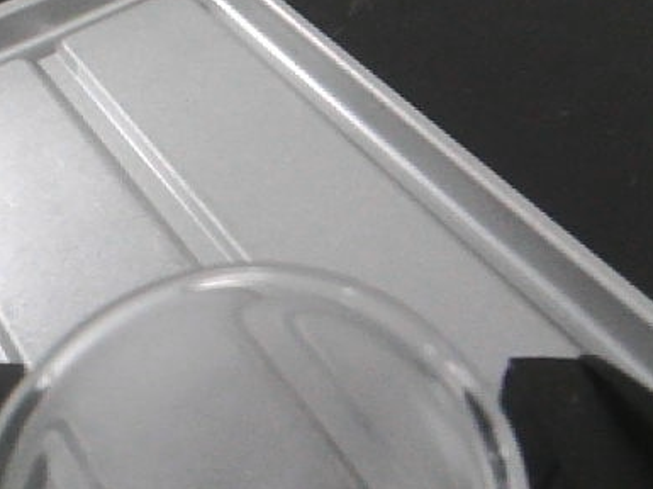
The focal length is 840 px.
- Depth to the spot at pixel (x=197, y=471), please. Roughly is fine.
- 143 mm
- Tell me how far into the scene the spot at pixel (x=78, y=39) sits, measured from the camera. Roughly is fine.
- 204 mm
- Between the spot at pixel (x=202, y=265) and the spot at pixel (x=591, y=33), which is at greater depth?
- the spot at pixel (x=591, y=33)
